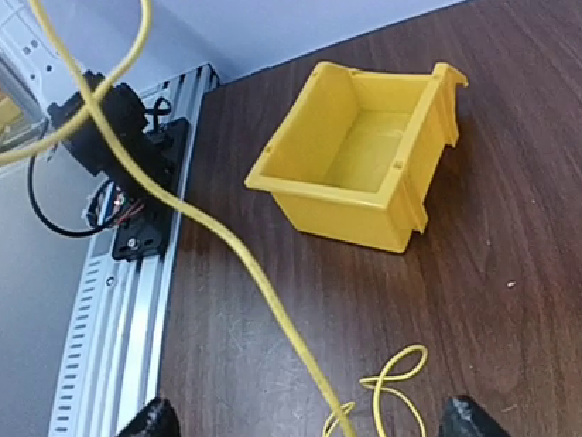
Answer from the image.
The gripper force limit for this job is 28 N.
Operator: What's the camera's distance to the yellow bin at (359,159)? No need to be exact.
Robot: Around 43 centimeters.
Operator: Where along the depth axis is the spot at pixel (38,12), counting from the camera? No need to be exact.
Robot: Around 39 centimeters.
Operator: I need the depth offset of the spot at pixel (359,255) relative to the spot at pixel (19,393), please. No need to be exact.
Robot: Around -6 centimeters.
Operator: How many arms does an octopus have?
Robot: An octopus has eight arms.
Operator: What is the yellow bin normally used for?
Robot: Storing small items
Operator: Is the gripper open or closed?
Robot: The gripper is open.
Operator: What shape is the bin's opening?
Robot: Roughly rectangular
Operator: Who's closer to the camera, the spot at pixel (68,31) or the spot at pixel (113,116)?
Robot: The spot at pixel (113,116).
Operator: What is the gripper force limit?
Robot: The gripper force limit is 28 N.
